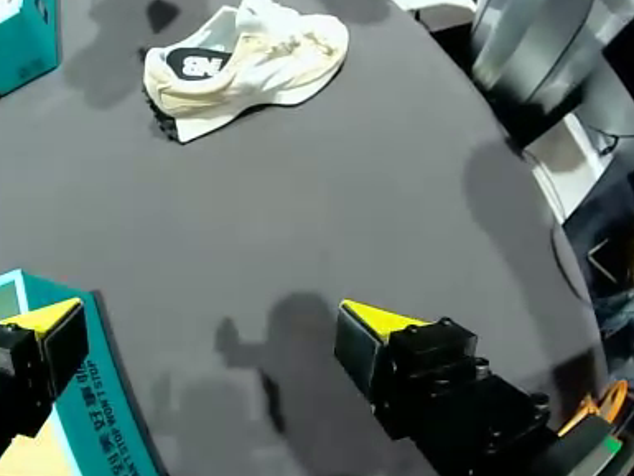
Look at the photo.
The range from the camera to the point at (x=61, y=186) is 14.2 inches.
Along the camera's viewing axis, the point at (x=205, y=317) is 13.9 inches out.
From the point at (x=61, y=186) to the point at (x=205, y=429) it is 13.8 inches.
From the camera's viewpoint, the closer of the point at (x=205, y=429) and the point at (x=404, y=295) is the point at (x=205, y=429).
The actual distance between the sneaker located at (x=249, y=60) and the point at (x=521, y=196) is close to 16.4 inches.
